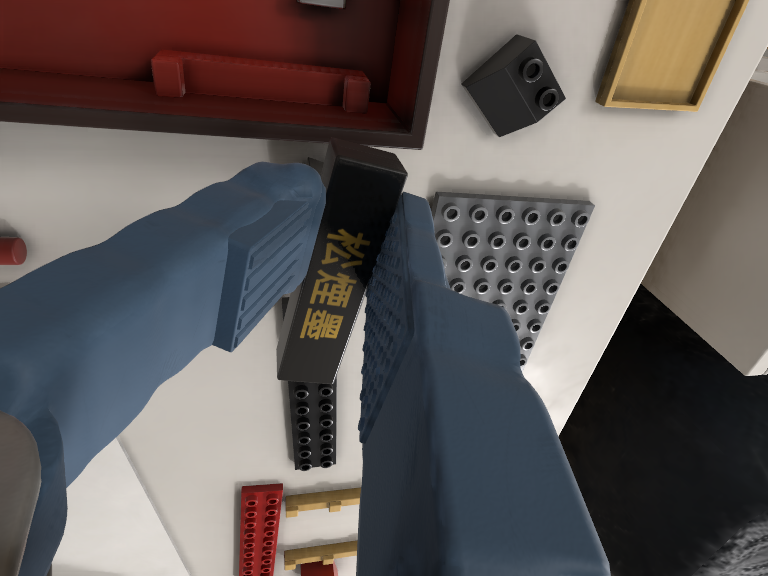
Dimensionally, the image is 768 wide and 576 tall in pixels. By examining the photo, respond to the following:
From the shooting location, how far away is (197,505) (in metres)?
0.365

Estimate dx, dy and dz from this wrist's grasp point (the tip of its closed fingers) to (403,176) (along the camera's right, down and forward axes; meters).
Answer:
(0.007, -0.014, -0.021)

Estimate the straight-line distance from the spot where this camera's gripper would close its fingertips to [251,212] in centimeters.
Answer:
5.3

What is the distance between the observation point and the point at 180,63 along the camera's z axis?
0.160 meters

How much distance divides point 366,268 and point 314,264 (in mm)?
15

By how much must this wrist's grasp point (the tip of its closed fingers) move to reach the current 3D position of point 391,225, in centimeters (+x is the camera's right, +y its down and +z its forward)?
(0.4, -0.1, -1.4)

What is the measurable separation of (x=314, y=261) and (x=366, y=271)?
0.016m

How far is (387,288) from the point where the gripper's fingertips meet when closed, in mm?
39

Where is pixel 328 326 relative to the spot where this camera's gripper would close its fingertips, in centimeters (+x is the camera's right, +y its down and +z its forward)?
(-1.6, 2.8, 0.3)

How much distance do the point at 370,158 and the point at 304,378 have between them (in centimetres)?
7.8

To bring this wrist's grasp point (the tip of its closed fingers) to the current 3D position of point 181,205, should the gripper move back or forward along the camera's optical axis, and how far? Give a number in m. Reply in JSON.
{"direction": "back", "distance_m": 0.051}

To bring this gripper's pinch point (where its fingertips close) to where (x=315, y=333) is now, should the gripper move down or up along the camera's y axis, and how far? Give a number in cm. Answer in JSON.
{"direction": "down", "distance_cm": 3.1}

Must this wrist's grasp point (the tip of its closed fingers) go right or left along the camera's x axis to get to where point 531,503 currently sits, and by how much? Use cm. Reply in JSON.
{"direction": "right", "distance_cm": 1.9}

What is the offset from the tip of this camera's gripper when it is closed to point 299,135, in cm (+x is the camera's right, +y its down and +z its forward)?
(-2.8, -3.6, 1.5)

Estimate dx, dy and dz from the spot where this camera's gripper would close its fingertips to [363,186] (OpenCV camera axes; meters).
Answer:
(-0.004, -0.011, -0.022)

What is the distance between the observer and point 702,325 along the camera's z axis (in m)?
0.354

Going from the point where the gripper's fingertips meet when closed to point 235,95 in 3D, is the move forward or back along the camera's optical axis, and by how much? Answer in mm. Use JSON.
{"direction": "forward", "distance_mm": 30}

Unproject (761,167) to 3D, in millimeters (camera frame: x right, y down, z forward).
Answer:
(253, -81, 311)

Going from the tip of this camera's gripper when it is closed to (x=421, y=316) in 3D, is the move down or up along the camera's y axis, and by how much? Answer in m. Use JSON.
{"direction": "down", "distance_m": 0.021}

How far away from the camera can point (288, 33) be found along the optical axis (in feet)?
0.579
